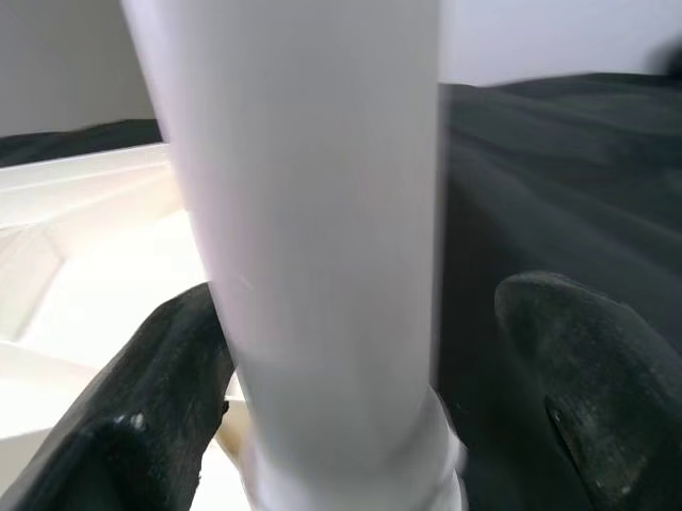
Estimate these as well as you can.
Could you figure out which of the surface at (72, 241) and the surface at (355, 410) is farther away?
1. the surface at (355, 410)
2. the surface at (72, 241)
2
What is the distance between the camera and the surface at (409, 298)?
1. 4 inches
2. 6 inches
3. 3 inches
3
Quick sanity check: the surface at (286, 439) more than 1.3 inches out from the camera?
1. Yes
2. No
1
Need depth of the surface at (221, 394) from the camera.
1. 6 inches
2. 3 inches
2
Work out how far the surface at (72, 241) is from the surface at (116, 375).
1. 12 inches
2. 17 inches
1
